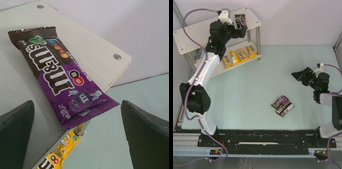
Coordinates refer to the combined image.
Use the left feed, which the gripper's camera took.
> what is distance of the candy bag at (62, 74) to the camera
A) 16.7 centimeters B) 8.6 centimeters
A
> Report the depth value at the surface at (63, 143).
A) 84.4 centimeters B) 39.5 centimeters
B
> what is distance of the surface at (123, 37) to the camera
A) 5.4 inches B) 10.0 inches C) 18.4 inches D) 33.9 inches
C
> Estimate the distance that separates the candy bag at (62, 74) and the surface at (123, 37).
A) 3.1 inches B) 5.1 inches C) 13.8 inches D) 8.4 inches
C
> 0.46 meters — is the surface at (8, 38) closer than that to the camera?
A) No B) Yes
B
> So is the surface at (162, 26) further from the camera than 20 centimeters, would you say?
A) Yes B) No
A
